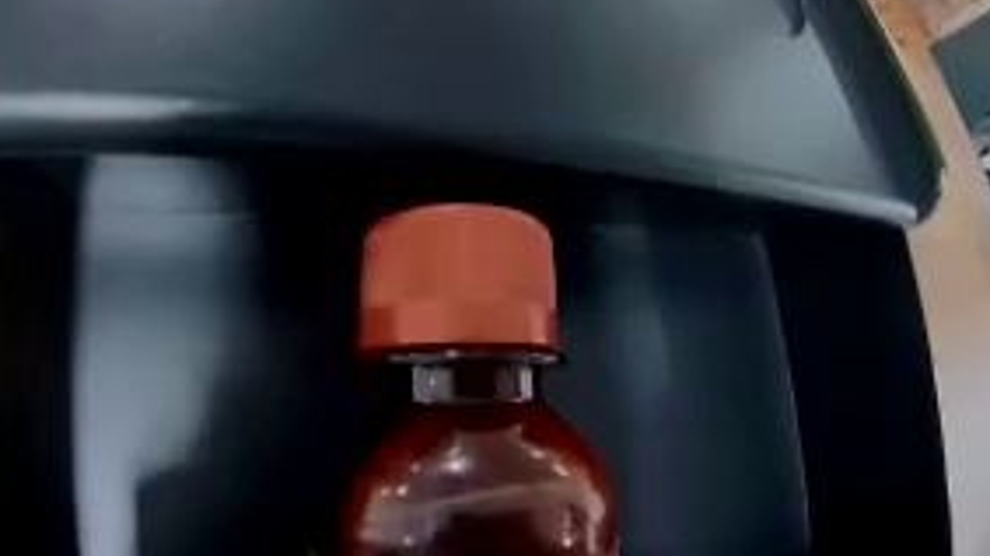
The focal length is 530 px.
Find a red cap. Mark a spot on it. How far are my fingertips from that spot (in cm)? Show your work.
Where the fingertips would meet: at (480, 530), depth ≈ 11.0 cm
Red cap: at (449, 278), depth ≈ 9.0 cm
Forward = object depth - fingertip depth = 9.0 - 11.0 = -2.0 cm
Right of the fingertips ≈ -0.7 cm
Down from the fingertips ≈ -5.5 cm
Straight-line distance = √(forward² + right² + down²) = √((-2.0)² + (-0.7)² + (-5.5)²) = 5.9 cm
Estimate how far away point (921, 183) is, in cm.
12.7
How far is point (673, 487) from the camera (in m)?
0.149
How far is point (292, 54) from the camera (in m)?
0.070
